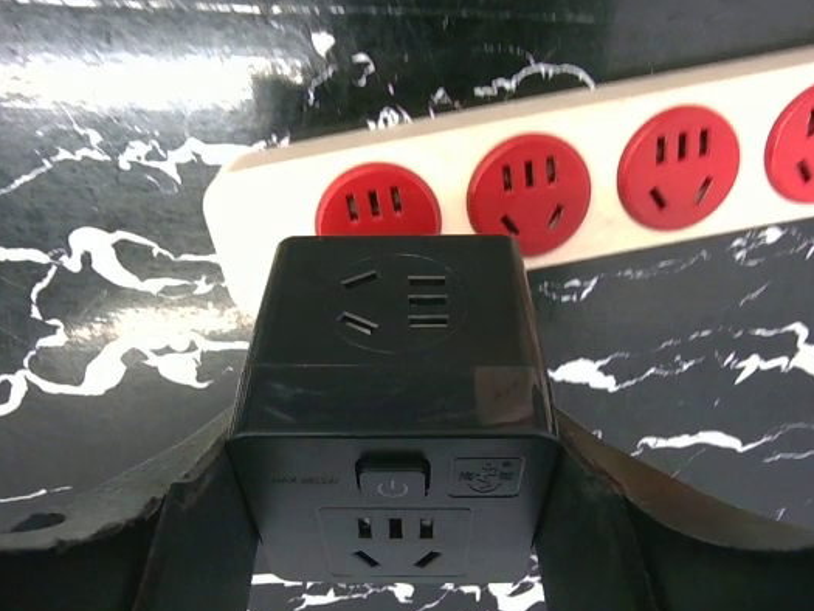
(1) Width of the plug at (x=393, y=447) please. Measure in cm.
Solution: 5.6
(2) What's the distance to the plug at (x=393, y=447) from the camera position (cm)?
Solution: 10.6
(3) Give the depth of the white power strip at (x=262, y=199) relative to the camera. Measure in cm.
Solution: 17.2
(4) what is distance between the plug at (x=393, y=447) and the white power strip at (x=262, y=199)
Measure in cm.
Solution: 9.5
